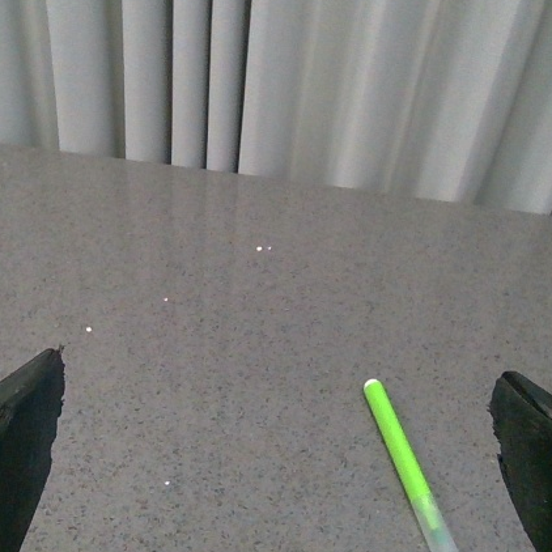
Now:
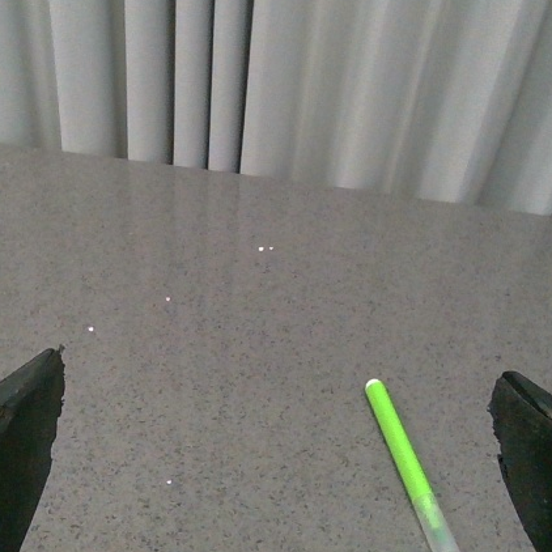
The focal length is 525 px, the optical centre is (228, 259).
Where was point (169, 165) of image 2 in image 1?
[167, 165]
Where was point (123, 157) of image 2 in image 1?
[121, 157]
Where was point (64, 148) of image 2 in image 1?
[62, 148]
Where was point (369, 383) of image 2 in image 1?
[367, 383]
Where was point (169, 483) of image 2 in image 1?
[167, 484]
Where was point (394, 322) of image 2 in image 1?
[392, 321]
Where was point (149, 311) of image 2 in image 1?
[147, 312]
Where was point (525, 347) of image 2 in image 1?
[524, 346]
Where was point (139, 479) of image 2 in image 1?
[137, 480]
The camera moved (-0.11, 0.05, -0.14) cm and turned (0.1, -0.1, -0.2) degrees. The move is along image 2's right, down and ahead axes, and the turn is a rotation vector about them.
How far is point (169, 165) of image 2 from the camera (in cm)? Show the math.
Match in image 1: (167, 165)
Lens distortion: small
With the camera's turn undone = (167, 165) rotated by (-0.1, 0.1, 0.2) degrees = (168, 166)
Disparity in x = 168 - 169 = -1 px, too small to triangulate
Depth ~ 75.0 cm
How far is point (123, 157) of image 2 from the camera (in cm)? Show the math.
Match in image 1: (121, 157)
Lens distortion: small
With the camera's turn undone = (121, 157) rotated by (-0.1, 0.1, 0.2) degrees = (122, 158)
Disparity in x = 122 - 123 = -1 px, too small to triangulate
Depth ~ 76.9 cm
